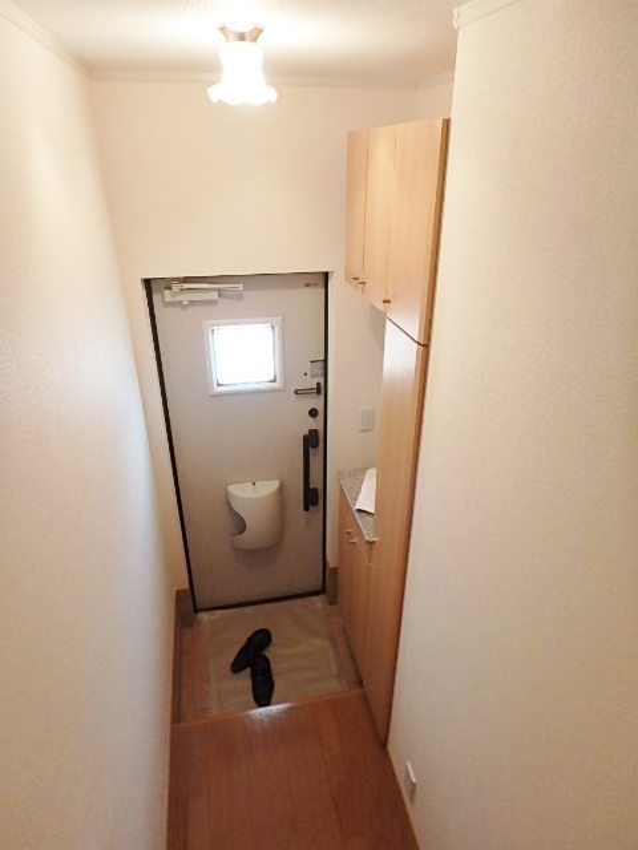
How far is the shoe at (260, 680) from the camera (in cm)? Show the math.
Edges: (259, 654), (265, 707)
Physical size parallel to the image plane ≈ 26.0 cm
Size in the image = √((265 − 259)² + (707 − 654)²) = 53 px
Focal length ≈ 520 px
Depth = focal length × physical size ÷ size in the image = 520 × 26.0 ÷ 53 = 255.1 cm
